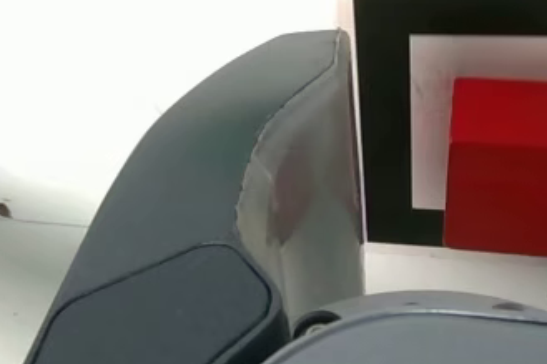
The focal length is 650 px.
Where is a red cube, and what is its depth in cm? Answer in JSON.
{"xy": [521, 137], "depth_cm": 18.3}
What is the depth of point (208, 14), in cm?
22.2
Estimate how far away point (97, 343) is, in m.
0.066
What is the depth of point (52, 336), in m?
0.067
